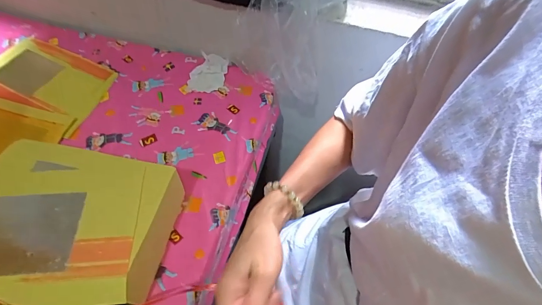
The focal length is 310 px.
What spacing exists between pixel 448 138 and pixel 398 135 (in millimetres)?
107

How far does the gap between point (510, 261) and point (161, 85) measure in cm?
58.5

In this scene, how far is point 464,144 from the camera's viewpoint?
8.46 inches

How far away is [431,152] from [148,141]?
441mm

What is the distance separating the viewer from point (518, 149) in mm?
175

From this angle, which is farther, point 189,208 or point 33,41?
point 33,41

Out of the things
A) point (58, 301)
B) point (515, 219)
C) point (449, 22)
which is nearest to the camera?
point (515, 219)

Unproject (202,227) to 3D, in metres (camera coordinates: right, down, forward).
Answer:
(-0.098, 0.108, 0.451)

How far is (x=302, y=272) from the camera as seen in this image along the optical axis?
54.2 cm

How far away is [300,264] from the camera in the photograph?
1.846ft

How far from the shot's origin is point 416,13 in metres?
0.524

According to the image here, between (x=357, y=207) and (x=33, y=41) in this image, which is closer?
(x=357, y=207)

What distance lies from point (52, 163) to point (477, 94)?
0.461 meters

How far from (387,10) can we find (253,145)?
0.320 meters

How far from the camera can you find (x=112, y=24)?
2.214 ft

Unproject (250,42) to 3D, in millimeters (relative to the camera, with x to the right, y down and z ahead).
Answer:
(-37, -198, 565)

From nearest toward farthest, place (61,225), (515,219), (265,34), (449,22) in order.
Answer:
(515,219) < (449,22) < (61,225) < (265,34)

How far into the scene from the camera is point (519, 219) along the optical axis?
0.164 metres

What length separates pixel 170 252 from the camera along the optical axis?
43.1 centimetres

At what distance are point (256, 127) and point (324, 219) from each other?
20.9cm

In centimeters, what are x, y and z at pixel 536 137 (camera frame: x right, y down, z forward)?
(14.2, -0.8, 16.7)

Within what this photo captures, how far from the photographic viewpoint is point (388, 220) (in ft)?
0.832

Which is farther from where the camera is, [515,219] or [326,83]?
[326,83]
